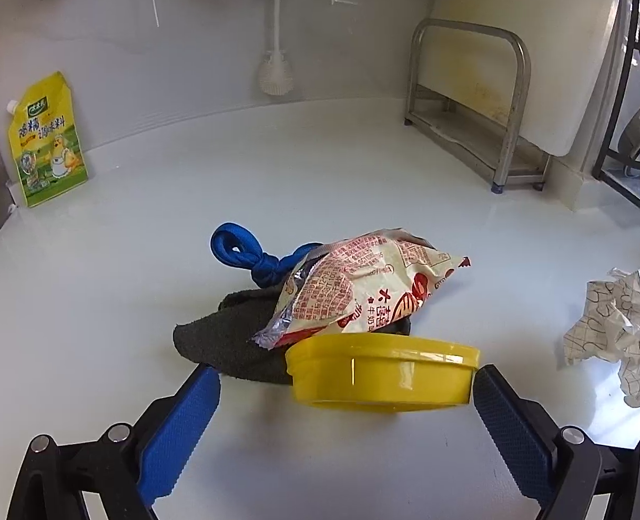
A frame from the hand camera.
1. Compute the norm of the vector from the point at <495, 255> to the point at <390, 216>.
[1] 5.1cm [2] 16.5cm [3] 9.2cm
[3] 9.2cm
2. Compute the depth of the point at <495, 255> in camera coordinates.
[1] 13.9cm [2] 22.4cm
[2] 22.4cm
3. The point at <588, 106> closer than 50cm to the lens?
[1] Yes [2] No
[1] Yes
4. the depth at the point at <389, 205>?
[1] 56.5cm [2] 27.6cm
[2] 27.6cm
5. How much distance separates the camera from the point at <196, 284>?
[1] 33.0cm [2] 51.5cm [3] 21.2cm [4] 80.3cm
[3] 21.2cm
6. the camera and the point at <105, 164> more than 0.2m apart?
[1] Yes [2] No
[1] Yes
